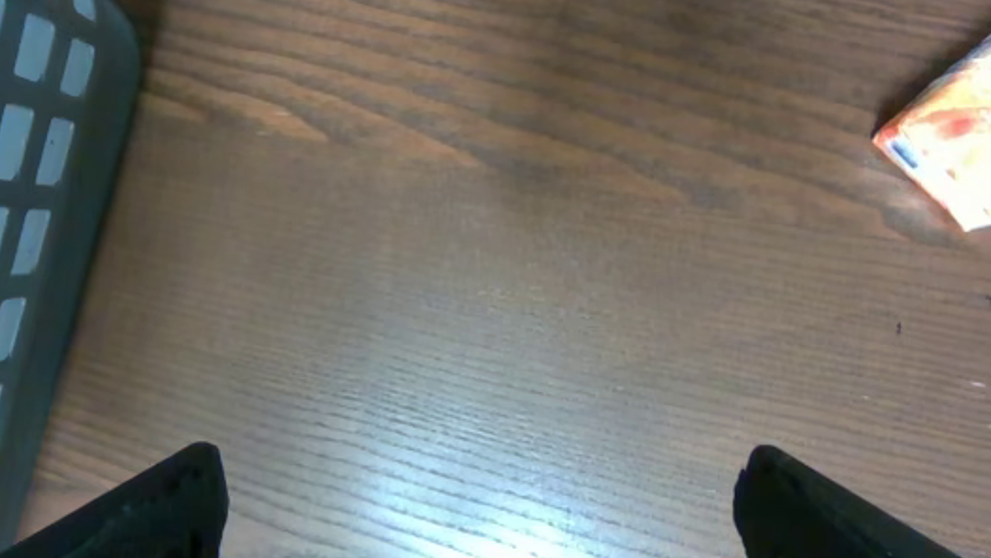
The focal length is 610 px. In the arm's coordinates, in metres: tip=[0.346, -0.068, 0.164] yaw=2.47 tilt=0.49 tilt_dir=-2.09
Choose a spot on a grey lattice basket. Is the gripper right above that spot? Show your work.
Grey lattice basket: pixel (2, 42)
Spot straight below the gripper: (507, 351)
Offset right in the picture ≈ -0.164 m
Offset up in the picture ≈ 0.107 m
Picture right, in the arm's axes = (cos(yaw), sin(yaw)) = (cos(2.47), sin(2.47)) = (-0.783, 0.622)
Picture up, in the arm's axes = (-sin(yaw), cos(yaw)) = (-0.622, -0.783)
Move = offset right × picture right + offset up × picture up = -0.164 × (-0.783, 0.622) + 0.107 × (-0.622, -0.783) = (0.062, -0.186) m
Target = tip + move = (0.346, -0.068) + (0.062, -0.186) = (0.408, -0.254) m
Distance to move = √(0.062² + (-0.186)²) = 0.196 m
Lined up (within 0.02 m)? 0.196 ≥ 0.02, so no
